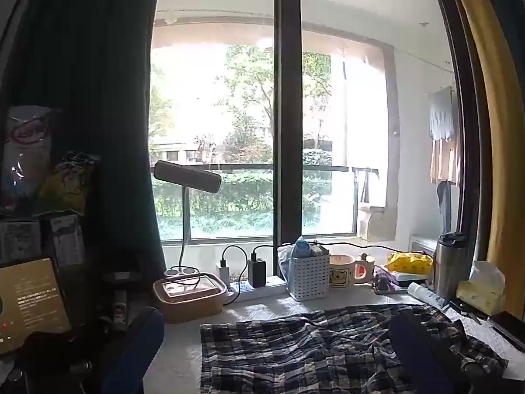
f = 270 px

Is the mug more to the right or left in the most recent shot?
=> right
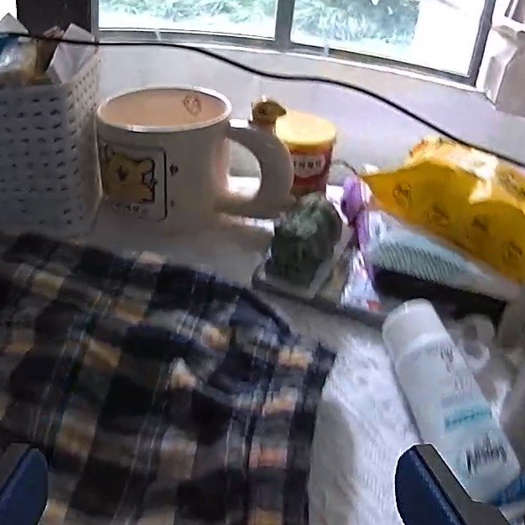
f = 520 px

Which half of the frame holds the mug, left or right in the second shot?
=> left
